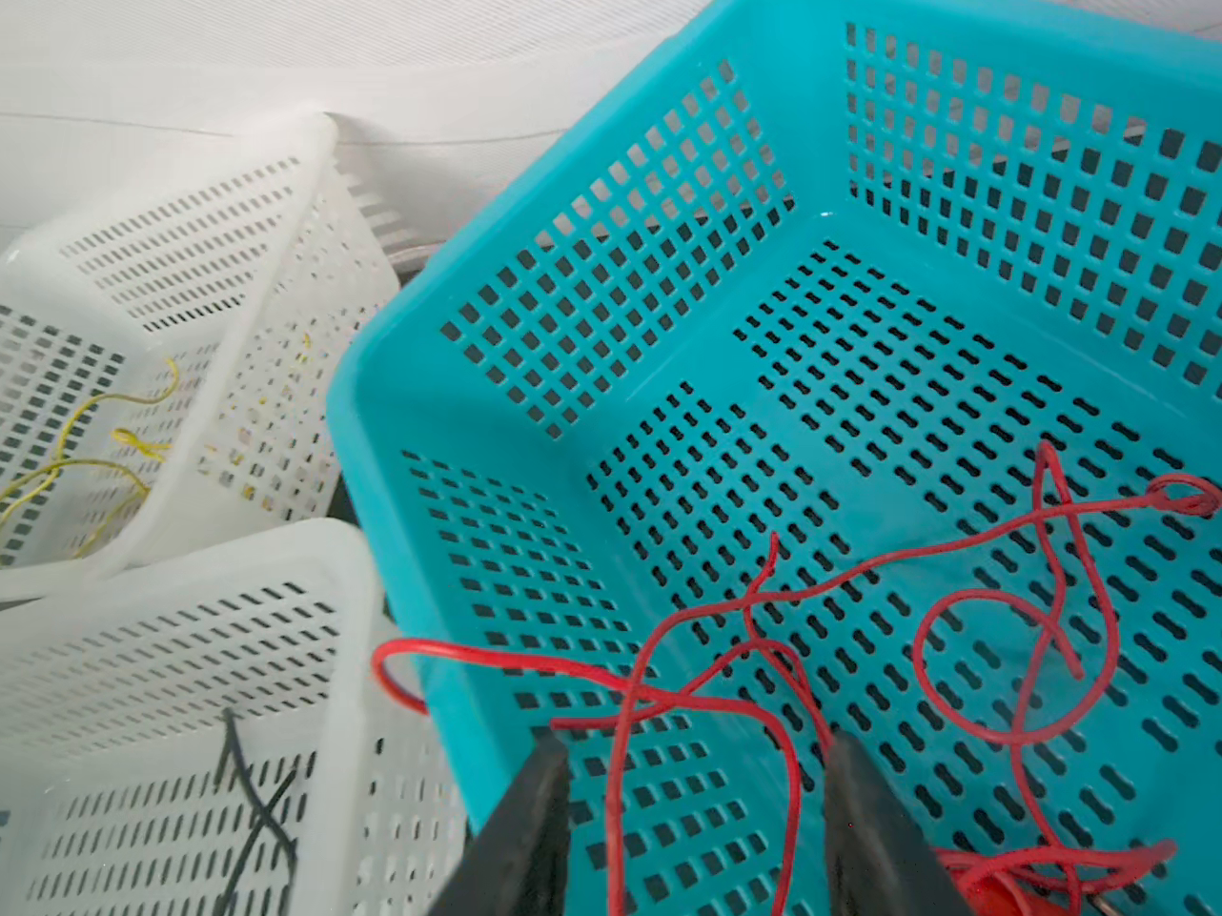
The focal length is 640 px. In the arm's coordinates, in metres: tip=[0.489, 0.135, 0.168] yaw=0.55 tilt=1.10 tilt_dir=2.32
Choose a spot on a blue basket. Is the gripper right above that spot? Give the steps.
Blue basket: at (925, 224)
Going straight down, the gripper lands at: (851, 839)
Gap right in the image ≈ 0.069 m
Gap up in the image ≈ 0.225 m
Image right, in the arm's axes = (cos(yaw), sin(yaw)) = (cos(0.55), sin(0.55)) = (0.853, 0.523)
Image up, in the arm's axes = (-sin(yaw), cos(yaw)) = (-0.523, 0.853)
Move = gap right · image right + gap up · image up = 0.069 · (0.853, 0.523) + 0.225 · (-0.523, 0.853) = (-0.059, 0.228) m
Goal = tip + move = (0.489, 0.135) + (-0.059, 0.228) = (0.430, 0.363) m
Distance to move = √((-0.059)² + 0.228²) = 0.236 m
Lined up (within 0.02 m)? 0.236 ≥ 0.02, so no
